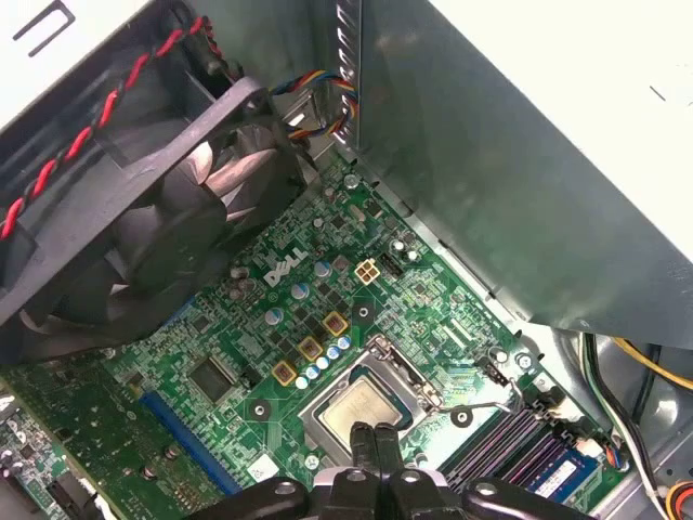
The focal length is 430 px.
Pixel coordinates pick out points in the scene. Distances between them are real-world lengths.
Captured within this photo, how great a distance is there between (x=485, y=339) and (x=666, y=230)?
0.15 metres

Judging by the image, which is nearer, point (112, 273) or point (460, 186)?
point (112, 273)

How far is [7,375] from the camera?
16.0 centimetres

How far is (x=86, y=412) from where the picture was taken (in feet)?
0.58

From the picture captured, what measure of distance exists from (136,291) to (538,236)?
0.14m

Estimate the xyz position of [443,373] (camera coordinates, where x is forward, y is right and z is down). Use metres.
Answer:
(0.226, 0.051, 0.057)

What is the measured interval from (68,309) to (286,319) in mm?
114

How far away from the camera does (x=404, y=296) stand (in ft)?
0.75

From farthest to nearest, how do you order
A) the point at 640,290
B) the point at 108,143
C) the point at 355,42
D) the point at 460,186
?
the point at 460,186 → the point at 355,42 → the point at 640,290 → the point at 108,143

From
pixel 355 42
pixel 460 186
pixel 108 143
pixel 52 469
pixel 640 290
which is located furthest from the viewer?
pixel 52 469

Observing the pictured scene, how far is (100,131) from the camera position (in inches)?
3.43

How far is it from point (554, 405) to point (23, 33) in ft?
0.76

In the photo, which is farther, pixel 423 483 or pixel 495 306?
pixel 495 306

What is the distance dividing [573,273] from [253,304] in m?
0.15

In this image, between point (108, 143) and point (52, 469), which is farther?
point (52, 469)

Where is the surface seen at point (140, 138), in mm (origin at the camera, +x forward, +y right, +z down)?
(92, -45, -28)

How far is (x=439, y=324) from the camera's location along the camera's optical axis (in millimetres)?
228

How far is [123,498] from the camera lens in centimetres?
15.9

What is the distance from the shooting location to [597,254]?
116mm

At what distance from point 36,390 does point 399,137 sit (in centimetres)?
17.3

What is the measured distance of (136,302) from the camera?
0.16m

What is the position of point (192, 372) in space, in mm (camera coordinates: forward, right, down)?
(226, -82, 57)

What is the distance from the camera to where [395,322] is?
22.9 cm
